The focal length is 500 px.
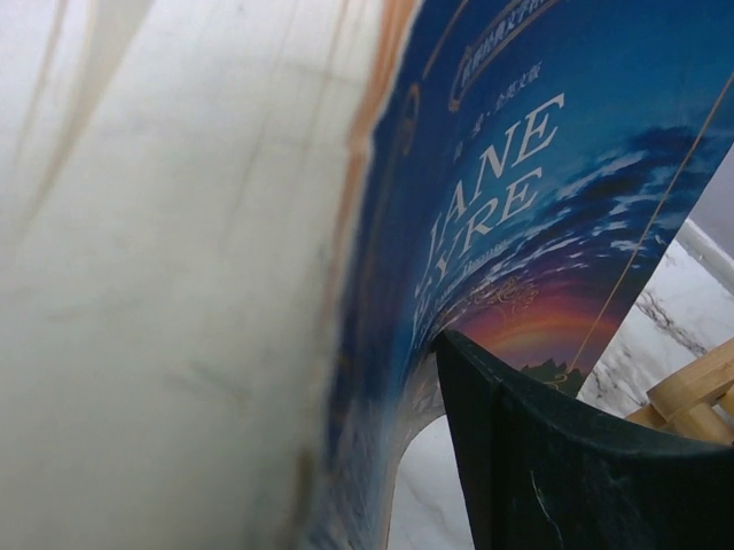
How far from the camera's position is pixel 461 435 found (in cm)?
12.1

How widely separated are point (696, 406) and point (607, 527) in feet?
0.565

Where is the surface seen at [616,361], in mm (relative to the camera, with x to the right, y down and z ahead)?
(162, 56, 331)

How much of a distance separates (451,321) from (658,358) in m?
0.265

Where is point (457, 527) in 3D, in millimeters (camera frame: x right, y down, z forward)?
(44, 125, 247)

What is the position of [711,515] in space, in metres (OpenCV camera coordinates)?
(0.032, 0.022, 0.047)

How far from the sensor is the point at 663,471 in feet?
0.158

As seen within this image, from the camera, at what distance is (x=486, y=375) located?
0.105m

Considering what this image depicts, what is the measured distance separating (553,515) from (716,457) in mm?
33

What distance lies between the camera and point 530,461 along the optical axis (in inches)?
3.14

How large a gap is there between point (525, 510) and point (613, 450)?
30 millimetres

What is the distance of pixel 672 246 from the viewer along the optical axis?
41.6 cm

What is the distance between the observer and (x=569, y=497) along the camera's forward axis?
0.220 feet

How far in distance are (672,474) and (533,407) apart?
1.55 inches

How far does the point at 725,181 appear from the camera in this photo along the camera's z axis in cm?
42.0

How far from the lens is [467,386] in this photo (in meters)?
0.116

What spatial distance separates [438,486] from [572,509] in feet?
0.681

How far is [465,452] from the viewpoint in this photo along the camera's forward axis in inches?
4.66
